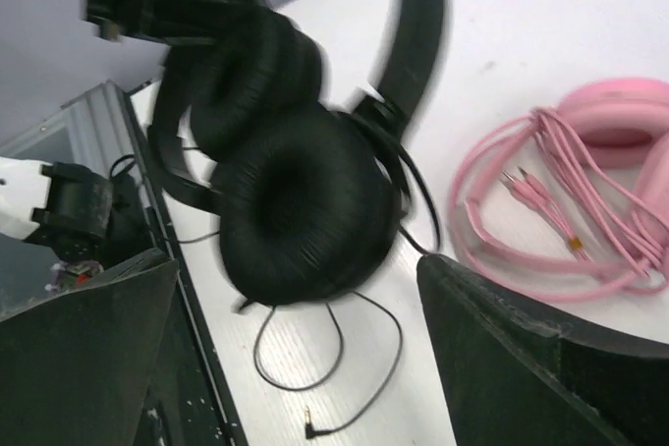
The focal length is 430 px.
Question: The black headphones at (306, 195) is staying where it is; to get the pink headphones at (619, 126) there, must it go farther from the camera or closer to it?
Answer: closer

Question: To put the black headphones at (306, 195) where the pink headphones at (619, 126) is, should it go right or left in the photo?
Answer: right

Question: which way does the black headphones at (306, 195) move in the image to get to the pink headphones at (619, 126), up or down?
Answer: up

